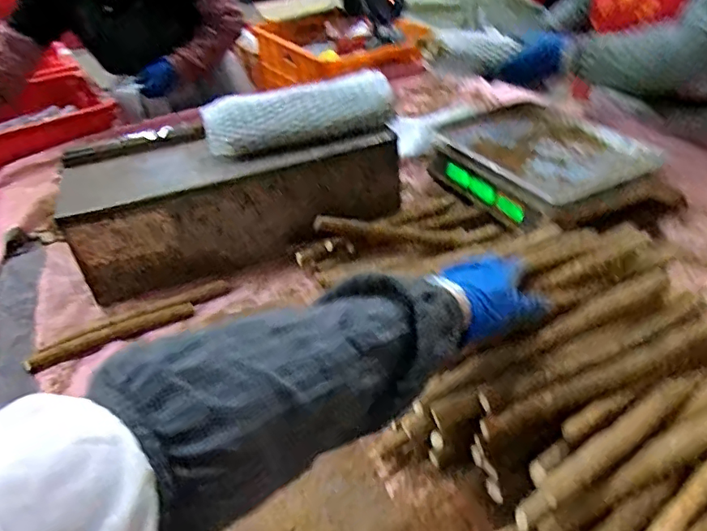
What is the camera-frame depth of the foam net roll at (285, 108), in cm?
83.4
